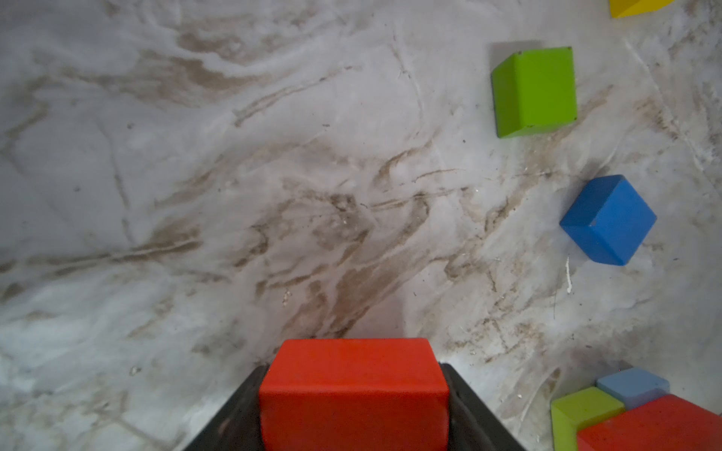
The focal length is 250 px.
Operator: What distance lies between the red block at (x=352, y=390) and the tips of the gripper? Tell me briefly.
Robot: About 0.017 m from the red block at (x=352, y=390).
